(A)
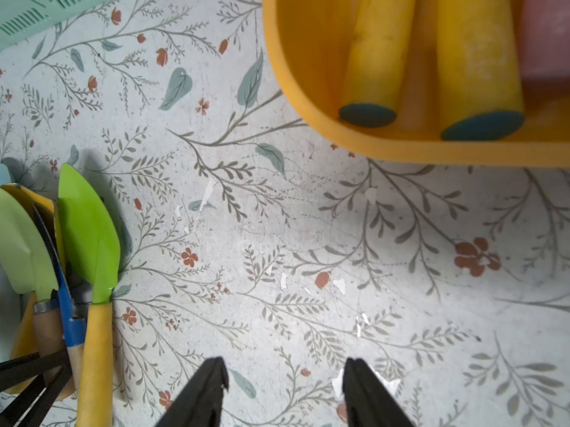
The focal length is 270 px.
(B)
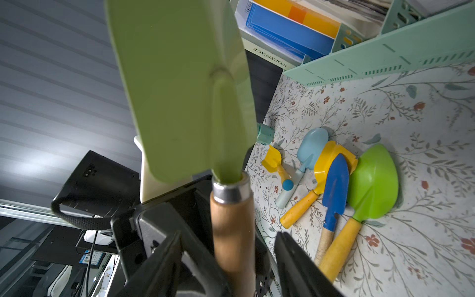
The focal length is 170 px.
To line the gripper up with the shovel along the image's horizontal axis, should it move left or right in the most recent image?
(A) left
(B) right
(B) right
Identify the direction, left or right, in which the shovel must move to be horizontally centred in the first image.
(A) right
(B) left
(A) right
